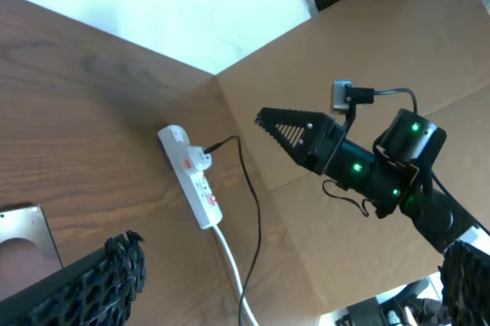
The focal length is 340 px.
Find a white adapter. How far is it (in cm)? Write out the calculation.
Pixel: (190, 160)
Endpoints: (174, 125), (218, 221)
Size in pixels = √((218 − 174)² + (221 − 125)²) = 106 px
Physical size ≈ 20.3 cm
Depth = focal length × physical size ÷ size in pixels = 340 × 20.3 ÷ 106 = 65.1 cm
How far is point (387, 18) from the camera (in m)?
0.933
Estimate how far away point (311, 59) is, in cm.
99.5
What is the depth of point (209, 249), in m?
0.624
